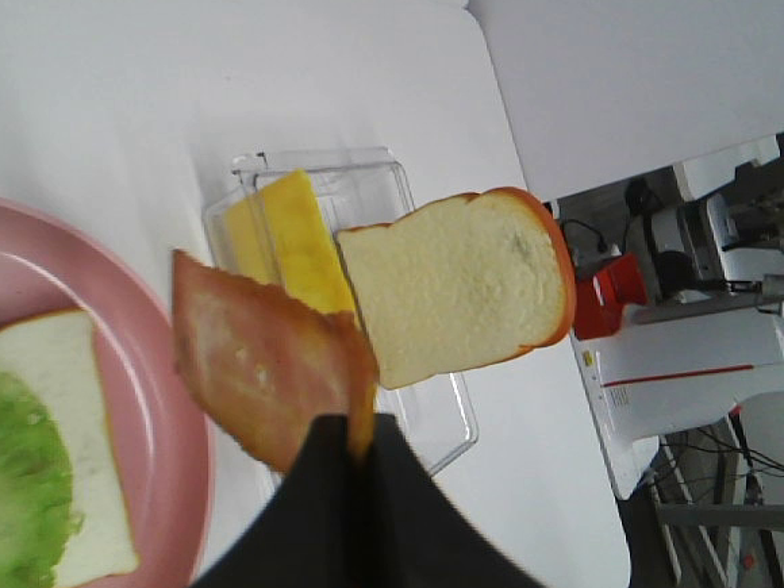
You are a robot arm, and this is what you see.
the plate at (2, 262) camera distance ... 26.5 cm
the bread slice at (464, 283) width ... 13.0 cm
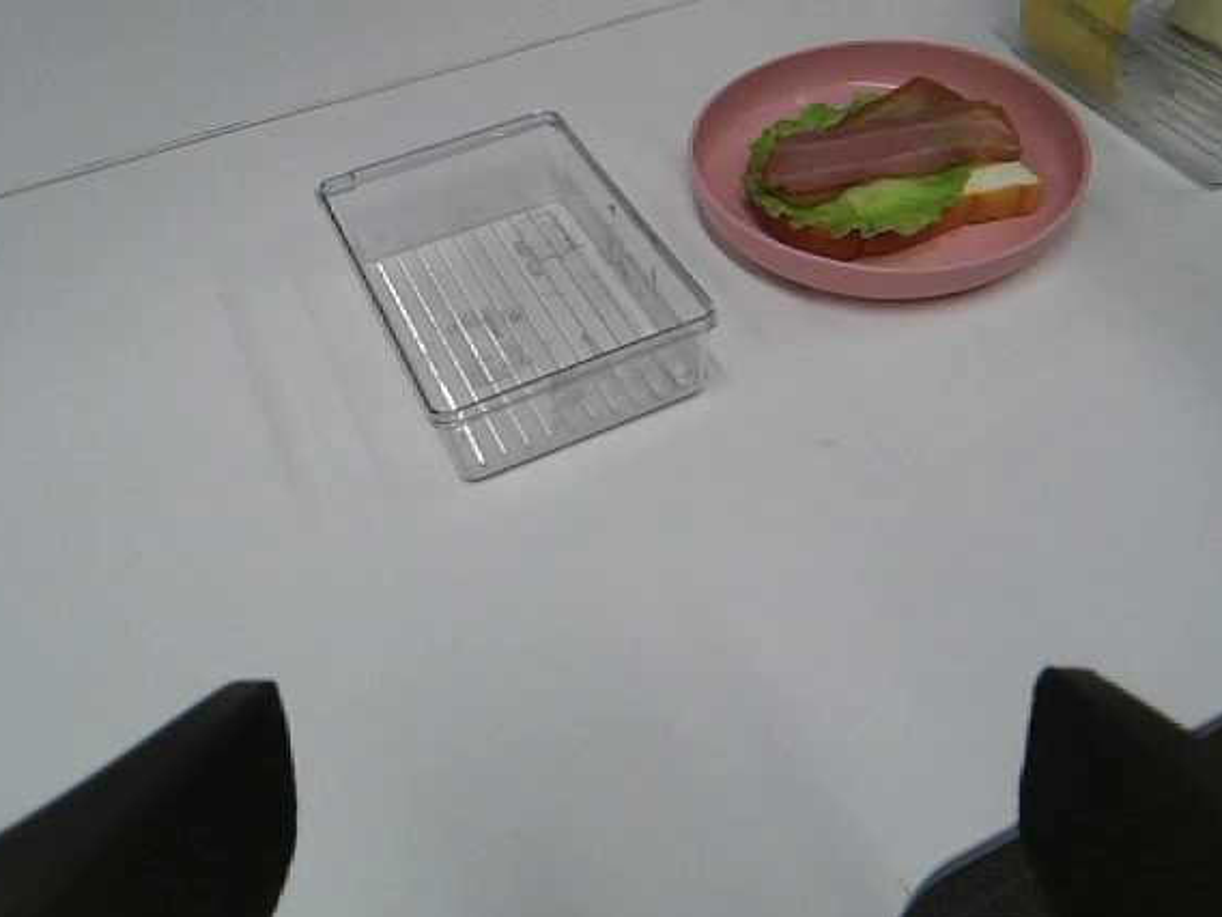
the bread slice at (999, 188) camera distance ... 54.6 cm
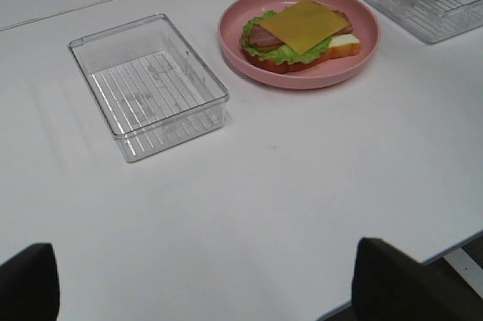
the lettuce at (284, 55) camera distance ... 53.3 cm
